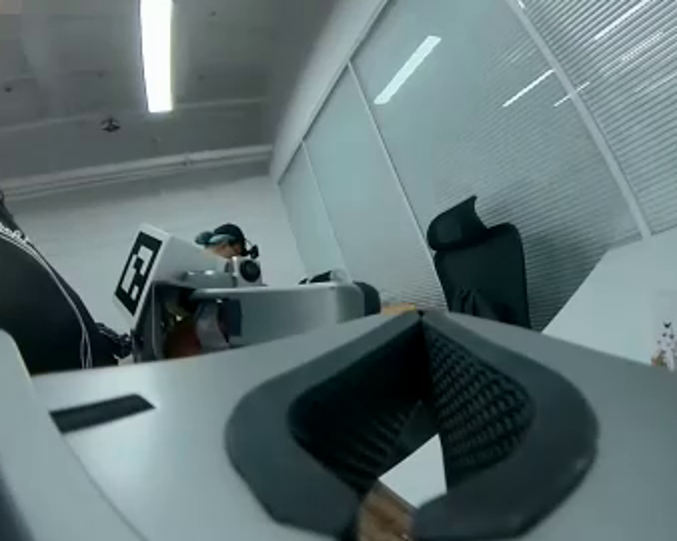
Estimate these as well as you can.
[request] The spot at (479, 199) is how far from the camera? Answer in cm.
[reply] 130.8
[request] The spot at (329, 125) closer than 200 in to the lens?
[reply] yes
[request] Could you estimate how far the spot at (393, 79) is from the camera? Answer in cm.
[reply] 152.1
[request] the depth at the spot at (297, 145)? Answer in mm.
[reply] 3060
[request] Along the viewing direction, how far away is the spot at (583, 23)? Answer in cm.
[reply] 55.5
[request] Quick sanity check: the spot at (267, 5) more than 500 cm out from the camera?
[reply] no
